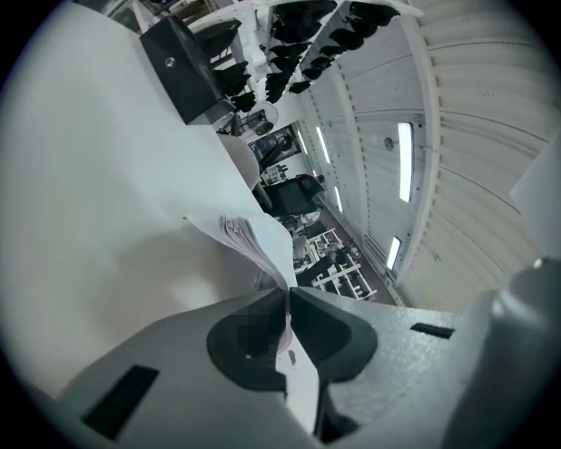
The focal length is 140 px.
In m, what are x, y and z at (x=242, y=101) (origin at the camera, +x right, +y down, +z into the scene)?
(-0.396, -1.267, 1.093)

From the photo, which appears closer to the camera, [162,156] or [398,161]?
[162,156]

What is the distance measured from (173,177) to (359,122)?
3368 mm

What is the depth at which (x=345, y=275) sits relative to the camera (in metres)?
3.734

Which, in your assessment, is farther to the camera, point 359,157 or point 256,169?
point 359,157

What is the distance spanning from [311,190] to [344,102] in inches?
105.29

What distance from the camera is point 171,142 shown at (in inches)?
5.37

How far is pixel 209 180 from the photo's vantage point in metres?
0.205

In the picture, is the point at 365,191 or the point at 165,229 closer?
the point at 165,229

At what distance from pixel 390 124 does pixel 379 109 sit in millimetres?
325

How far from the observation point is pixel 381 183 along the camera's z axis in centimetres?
251.7

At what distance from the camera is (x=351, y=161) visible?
3229 millimetres

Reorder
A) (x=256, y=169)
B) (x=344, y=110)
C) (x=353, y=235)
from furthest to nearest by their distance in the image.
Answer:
(x=353, y=235) → (x=344, y=110) → (x=256, y=169)

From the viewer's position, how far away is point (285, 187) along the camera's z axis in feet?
3.914

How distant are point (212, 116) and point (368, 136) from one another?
3.147 m

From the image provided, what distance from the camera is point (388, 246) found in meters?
3.166

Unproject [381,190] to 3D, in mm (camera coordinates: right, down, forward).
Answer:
(2288, -755, 2623)

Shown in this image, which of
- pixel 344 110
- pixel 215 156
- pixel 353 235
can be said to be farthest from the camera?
pixel 353 235

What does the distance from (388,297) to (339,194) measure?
3740 millimetres

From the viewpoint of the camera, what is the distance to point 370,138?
7.003 feet

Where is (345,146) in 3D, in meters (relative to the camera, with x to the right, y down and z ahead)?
(1.724, -2.084, 3.137)

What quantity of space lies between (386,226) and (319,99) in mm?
3867

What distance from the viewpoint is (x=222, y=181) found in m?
0.253
